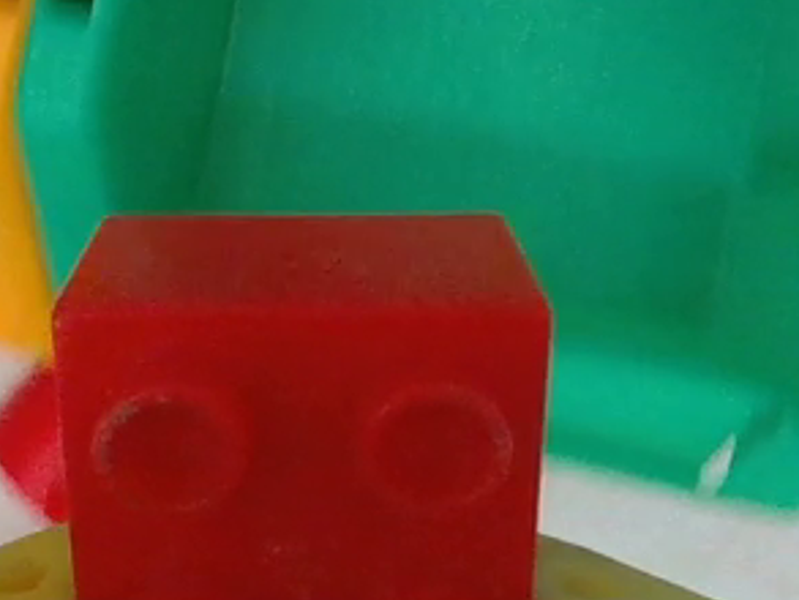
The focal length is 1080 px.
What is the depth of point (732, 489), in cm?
16.7
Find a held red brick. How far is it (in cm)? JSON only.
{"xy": [298, 481], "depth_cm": 6.7}
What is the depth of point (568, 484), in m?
0.203
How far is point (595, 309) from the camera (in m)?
0.194
